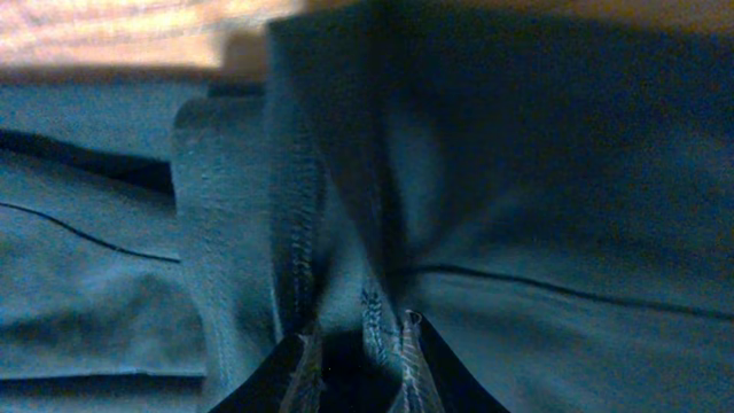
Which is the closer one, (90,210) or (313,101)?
(313,101)

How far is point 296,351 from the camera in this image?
7.5 cm

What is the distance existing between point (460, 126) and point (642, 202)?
0.162ft

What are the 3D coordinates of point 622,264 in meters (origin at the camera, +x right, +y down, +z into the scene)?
(0.068, 0.016, 0.098)

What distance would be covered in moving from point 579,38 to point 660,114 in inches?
1.02

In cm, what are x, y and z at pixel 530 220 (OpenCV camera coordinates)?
(4.5, 0.4, 10.0)

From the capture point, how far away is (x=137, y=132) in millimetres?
108

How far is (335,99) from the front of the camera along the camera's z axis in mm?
86

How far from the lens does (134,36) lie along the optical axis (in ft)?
0.312

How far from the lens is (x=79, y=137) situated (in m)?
0.111

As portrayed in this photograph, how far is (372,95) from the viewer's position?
0.091 meters

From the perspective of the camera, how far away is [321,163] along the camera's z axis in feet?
0.288

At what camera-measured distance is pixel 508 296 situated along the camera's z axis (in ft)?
0.351

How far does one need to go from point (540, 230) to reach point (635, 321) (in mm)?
36

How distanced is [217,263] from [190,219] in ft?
0.045

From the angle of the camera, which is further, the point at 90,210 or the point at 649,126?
the point at 90,210

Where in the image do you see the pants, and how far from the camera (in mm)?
(551, 172), 95 mm
